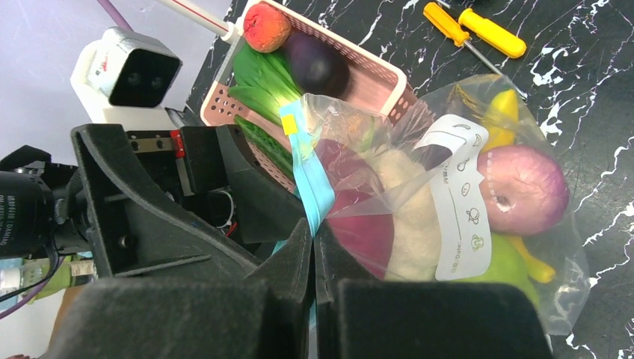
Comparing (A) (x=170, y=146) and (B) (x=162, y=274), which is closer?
(B) (x=162, y=274)

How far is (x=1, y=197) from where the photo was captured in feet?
0.609

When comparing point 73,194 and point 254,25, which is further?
point 254,25

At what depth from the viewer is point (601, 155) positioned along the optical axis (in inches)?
11.58

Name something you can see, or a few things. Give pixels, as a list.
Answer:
- green pear (501, 265)
- zip-top bag (448, 187)
- pink basket (374, 71)

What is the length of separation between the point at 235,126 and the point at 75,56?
492 mm

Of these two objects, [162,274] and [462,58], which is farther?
[462,58]

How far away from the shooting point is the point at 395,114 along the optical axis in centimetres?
34.2

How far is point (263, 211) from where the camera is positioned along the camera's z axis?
0.259m

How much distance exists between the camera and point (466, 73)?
370 millimetres

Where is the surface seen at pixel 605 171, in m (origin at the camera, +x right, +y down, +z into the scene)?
(0.261, -0.010, 0.291)

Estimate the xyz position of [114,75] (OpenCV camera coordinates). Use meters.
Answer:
(-0.121, -0.064, 0.190)

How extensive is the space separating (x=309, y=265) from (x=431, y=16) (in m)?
0.394

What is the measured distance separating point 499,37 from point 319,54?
20.3 cm

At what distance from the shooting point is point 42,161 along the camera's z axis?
262 mm

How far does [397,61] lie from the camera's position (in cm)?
42.3

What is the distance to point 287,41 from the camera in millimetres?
457

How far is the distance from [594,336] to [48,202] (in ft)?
1.460
